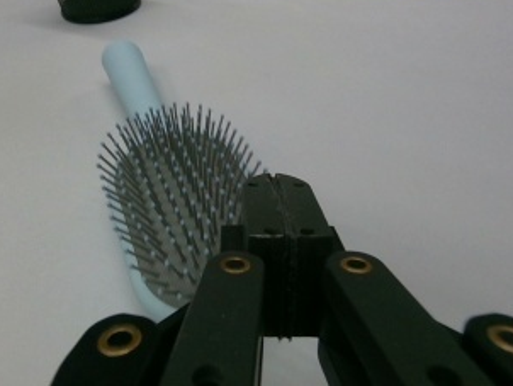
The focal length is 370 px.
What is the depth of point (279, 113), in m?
0.25
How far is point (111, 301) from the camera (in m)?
0.16
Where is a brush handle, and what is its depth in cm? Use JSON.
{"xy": [123, 58], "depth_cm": 25.5}
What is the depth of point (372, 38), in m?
0.31
